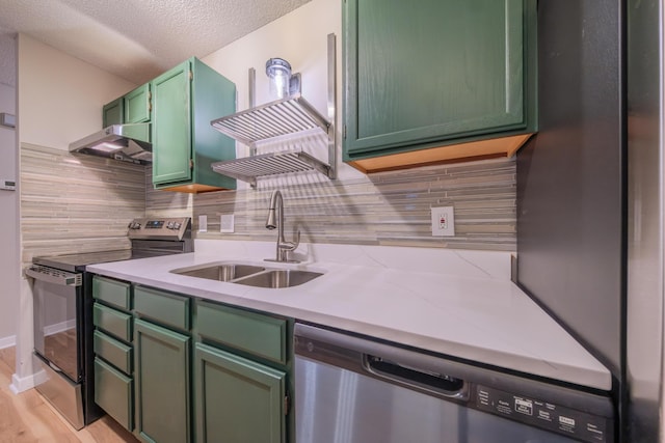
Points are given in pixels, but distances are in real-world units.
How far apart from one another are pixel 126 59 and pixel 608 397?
9.67 ft

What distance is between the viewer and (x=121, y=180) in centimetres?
208

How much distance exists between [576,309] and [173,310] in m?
1.24

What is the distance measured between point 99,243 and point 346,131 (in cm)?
221

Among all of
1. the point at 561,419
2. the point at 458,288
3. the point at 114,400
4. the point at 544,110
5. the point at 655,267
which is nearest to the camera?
the point at 655,267

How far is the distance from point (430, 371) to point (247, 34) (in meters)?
2.10

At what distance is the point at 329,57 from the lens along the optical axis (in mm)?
1353

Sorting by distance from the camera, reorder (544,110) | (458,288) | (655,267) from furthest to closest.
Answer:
(458,288) → (544,110) → (655,267)

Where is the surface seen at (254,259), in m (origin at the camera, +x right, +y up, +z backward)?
(-0.49, -0.24, -1.53)

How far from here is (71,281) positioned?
129 cm

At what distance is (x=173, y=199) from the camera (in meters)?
2.02

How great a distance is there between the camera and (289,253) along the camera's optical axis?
143 centimetres

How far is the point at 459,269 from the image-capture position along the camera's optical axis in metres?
1.04

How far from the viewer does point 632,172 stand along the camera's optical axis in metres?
0.37

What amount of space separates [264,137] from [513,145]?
4.25 ft

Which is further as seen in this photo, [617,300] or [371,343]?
[371,343]

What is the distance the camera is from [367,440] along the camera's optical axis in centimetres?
59

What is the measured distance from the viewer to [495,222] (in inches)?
39.4

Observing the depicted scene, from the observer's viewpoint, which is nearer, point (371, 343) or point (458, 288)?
point (371, 343)

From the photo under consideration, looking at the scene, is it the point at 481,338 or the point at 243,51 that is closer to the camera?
the point at 481,338

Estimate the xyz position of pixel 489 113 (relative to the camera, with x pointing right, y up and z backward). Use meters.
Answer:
(0.49, 0.34, -0.75)

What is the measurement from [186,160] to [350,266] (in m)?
1.18

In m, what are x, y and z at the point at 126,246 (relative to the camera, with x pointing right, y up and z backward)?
(-1.78, -0.22, -2.10)
